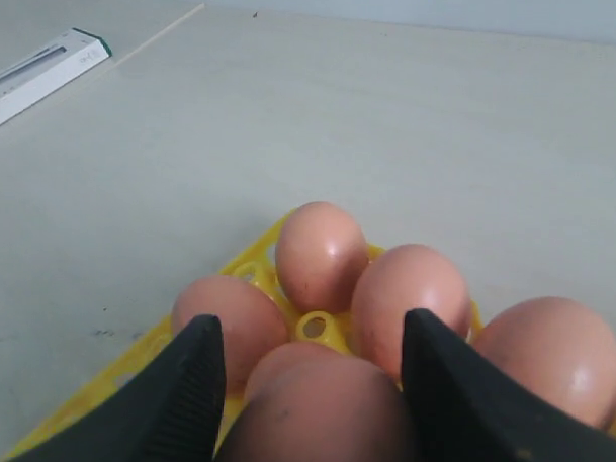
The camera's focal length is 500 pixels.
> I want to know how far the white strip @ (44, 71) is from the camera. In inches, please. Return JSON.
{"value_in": 22.9}
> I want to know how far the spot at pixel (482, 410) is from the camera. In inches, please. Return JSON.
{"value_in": 3.0}
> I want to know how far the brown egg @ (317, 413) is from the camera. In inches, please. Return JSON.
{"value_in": 3.6}
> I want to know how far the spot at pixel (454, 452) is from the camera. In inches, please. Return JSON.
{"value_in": 3.4}
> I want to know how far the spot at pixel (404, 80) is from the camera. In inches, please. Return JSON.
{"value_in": 15.0}
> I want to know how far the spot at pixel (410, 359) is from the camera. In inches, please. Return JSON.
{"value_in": 4.4}
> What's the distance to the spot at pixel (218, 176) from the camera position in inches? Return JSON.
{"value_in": 14.7}
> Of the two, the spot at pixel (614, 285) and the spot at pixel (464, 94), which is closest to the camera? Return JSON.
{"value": "spot at pixel (614, 285)"}
